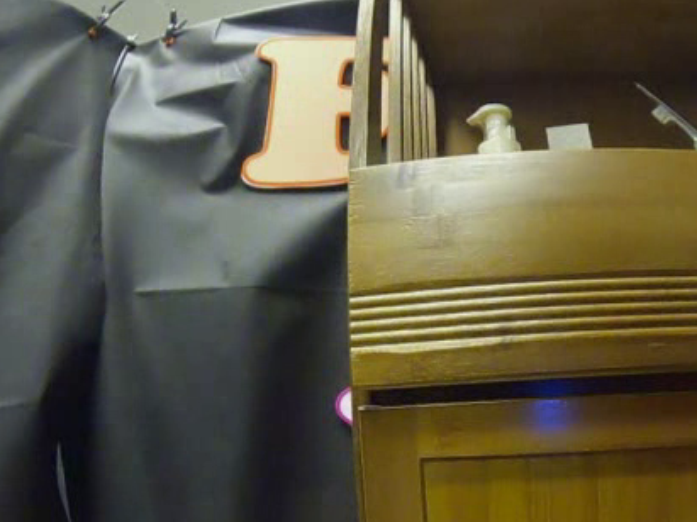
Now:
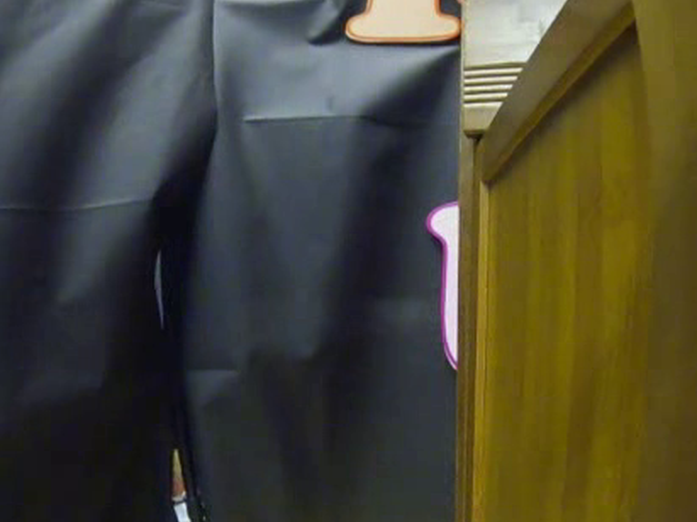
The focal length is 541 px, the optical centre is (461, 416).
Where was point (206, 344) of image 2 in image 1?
out of view
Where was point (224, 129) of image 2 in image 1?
[114, 303]
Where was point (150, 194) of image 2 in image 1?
[36, 393]
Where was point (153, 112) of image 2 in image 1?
[37, 289]
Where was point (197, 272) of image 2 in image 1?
[99, 469]
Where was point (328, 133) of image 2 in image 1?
[223, 308]
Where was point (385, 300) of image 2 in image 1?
[301, 494]
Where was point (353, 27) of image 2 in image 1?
[249, 170]
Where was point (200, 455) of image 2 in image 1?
out of view
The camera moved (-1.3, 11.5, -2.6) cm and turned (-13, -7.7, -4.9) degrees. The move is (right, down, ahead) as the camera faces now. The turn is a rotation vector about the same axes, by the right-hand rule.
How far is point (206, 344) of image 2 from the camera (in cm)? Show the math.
In image 1: out of view, so can't triangulate
Depth by eye ≈ 61.7 cm
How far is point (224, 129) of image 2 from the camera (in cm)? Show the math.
In image 1: (114, 303)
Lens distortion: too large to triangulate
Depth by eye ≈ 55.7 cm
